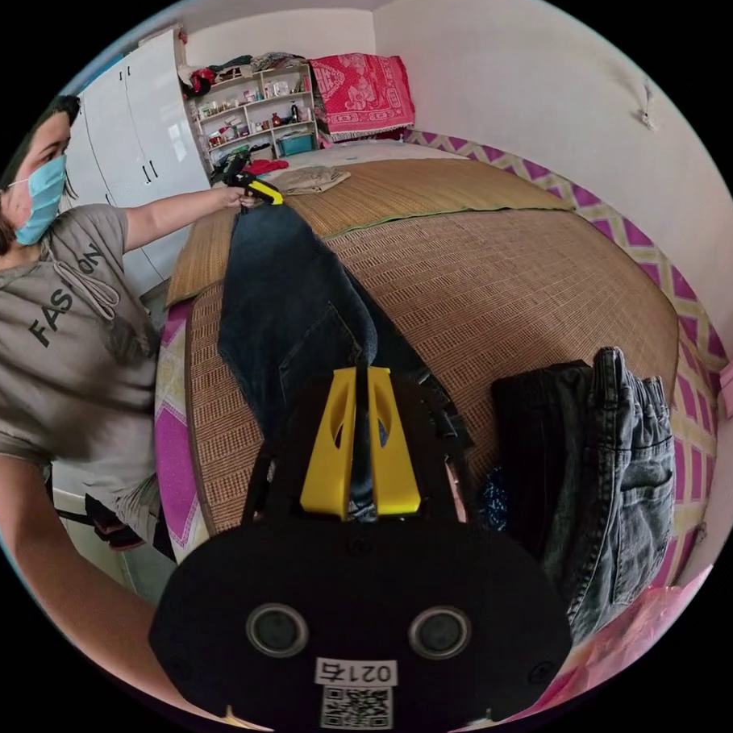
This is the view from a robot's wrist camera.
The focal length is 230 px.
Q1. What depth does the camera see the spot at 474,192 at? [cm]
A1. 126.2 centimeters.

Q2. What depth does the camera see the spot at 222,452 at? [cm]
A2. 47.4 centimeters.

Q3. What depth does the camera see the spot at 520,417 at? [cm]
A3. 39.6 centimeters.

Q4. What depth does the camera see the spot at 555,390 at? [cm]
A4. 36.2 centimeters.

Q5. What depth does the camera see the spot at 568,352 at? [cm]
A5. 57.8 centimeters.

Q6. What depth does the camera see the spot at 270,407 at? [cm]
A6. 49.8 centimeters.

